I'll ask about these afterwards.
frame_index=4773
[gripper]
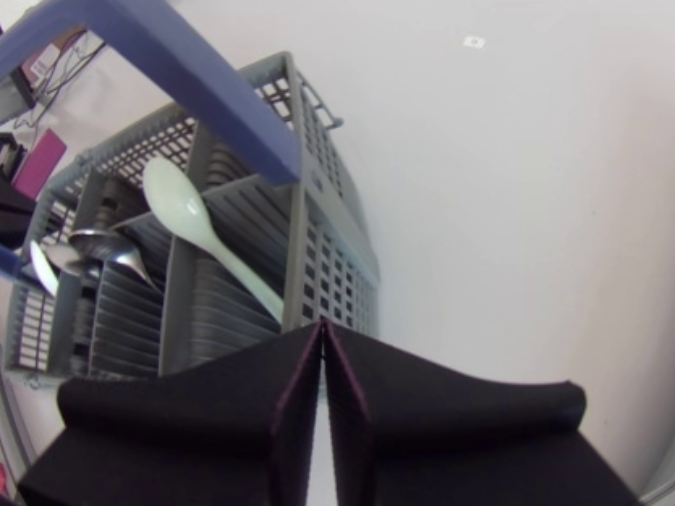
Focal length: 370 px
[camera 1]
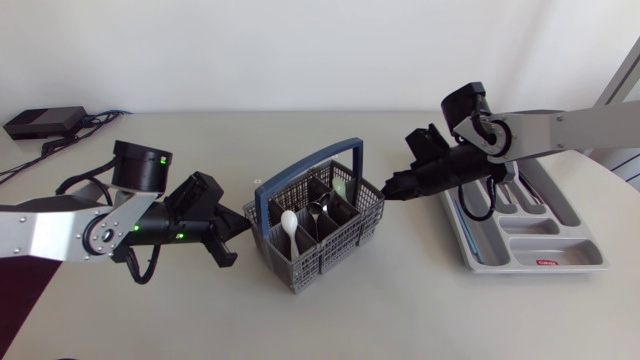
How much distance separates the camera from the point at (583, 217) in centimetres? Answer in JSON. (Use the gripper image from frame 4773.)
{"estimate_cm": 19.0}
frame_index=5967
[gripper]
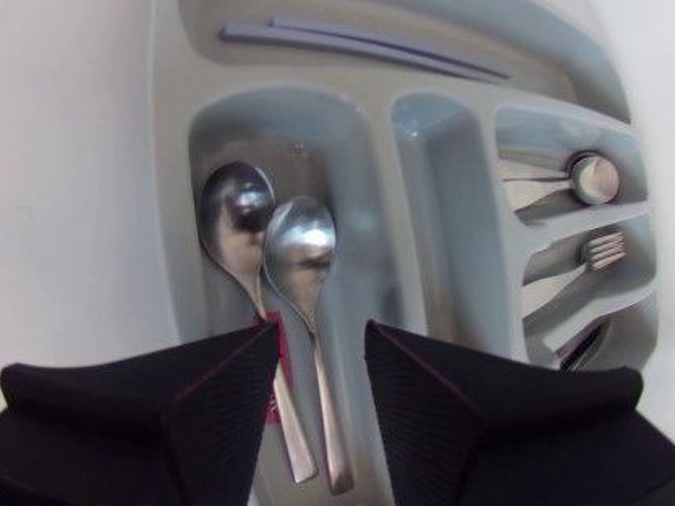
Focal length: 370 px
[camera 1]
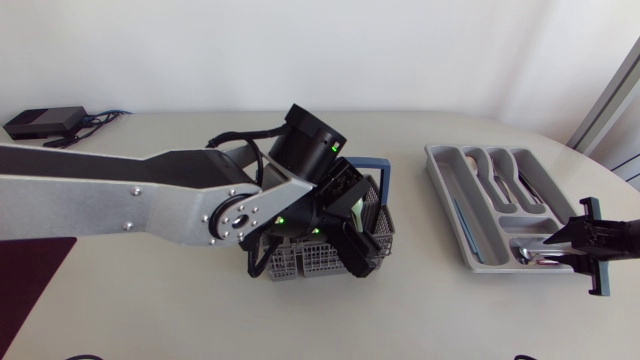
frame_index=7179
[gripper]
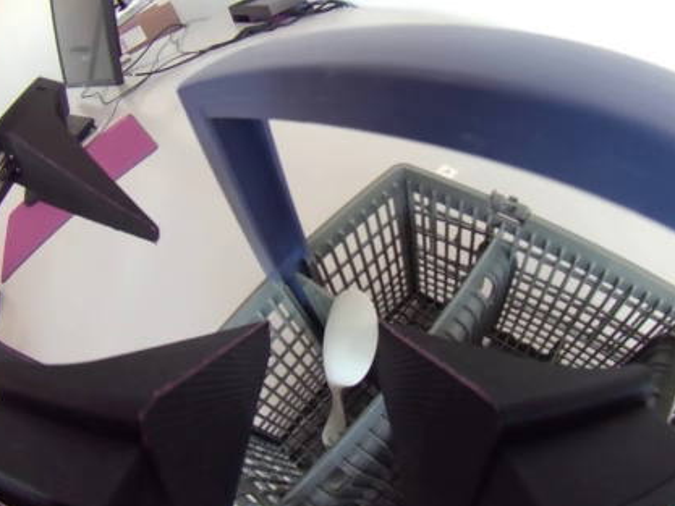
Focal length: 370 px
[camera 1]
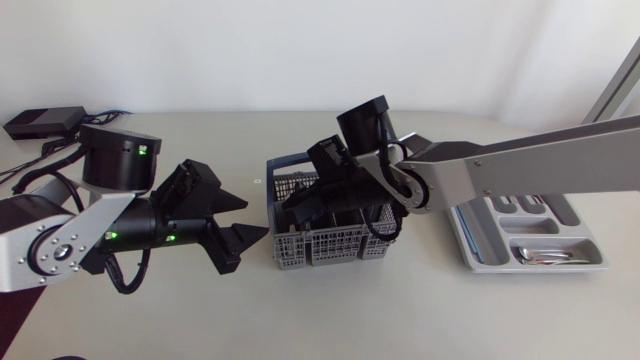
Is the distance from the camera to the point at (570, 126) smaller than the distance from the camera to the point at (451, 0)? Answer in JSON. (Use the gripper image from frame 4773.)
{"estimate": true}
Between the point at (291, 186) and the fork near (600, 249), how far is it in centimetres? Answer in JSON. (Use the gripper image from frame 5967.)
{"estimate_cm": 26.2}
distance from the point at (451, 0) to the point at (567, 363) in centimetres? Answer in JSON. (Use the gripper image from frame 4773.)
{"estimate_cm": 35.4}
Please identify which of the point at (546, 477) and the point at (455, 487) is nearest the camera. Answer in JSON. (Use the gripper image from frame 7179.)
{"estimate": "point at (546, 477)"}
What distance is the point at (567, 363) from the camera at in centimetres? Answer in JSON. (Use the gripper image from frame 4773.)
{"estimate_cm": 16.5}
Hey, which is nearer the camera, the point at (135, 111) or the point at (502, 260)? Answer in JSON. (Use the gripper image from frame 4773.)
{"estimate": "point at (502, 260)"}
